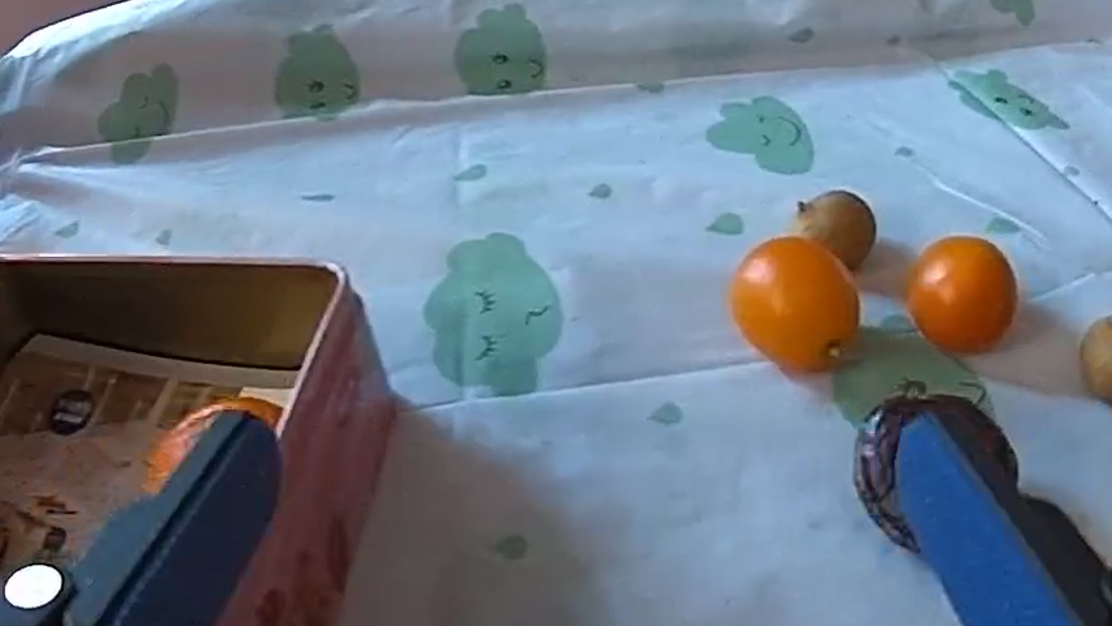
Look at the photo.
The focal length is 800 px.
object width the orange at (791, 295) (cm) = 3.7
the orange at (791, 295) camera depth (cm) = 20.8
